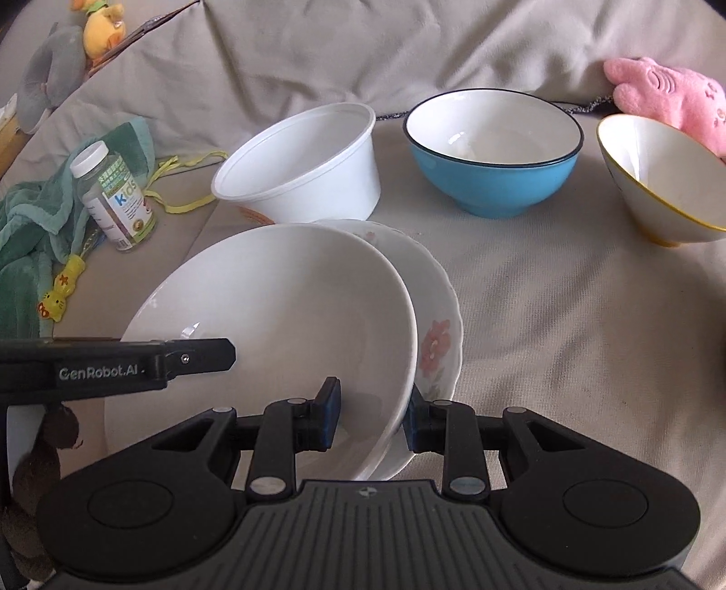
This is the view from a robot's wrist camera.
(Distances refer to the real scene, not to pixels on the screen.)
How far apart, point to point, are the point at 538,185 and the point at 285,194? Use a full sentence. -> From the point at 538,185 to the point at 285,194 it is 6.7 inches.
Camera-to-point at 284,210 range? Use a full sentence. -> The camera's distance to the point at 284,210 comes out to 9.1 inches.
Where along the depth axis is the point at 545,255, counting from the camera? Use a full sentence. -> From where the picture was taken, the point at 545,255 is about 8.8 inches away.
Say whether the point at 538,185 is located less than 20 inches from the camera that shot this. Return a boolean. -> True
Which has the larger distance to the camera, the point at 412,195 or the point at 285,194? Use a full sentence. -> Comparing how far the point at 412,195 and the point at 285,194 are from the camera, the farther is the point at 412,195.
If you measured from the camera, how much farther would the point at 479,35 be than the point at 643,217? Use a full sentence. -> Relative to the camera, the point at 479,35 is deeper than the point at 643,217 by 5.3 inches.
